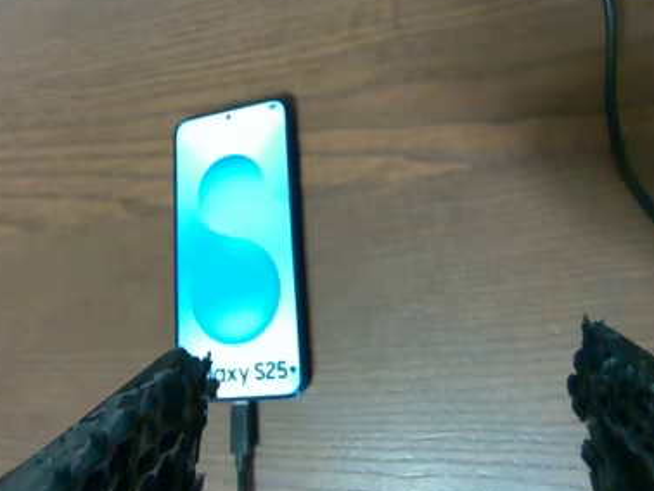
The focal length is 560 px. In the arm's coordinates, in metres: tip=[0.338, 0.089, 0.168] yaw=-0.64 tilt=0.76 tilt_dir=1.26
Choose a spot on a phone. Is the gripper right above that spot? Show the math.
Phone: pixel (239, 199)
Spot straight below the gripper: (487, 364)
Offset right in the picture ≈ -0.128 m
Offset up in the picture ≈ 0.084 m
Picture right, in the arm's axes = (cos(yaw), sin(yaw)) = (cos(-0.64), sin(-0.64)) = (0.802, -0.597)
Picture up, in the arm's axes = (-sin(yaw), cos(yaw)) = (0.597, 0.802)
Move = offset right * picture right + offset up * picture up = -0.128 * (0.802, -0.597) + 0.084 * (0.597, 0.802) = (-0.053, 0.144) m
New position = tip + move = (0.338, 0.089) + (-0.053, 0.144) = (0.285, 0.233) m
Length of the move = sqrt((-0.053)^2 + 0.144^2) = 0.153 m
Lined up (within 0.02 m)? 0.153 >= 0.02, so no
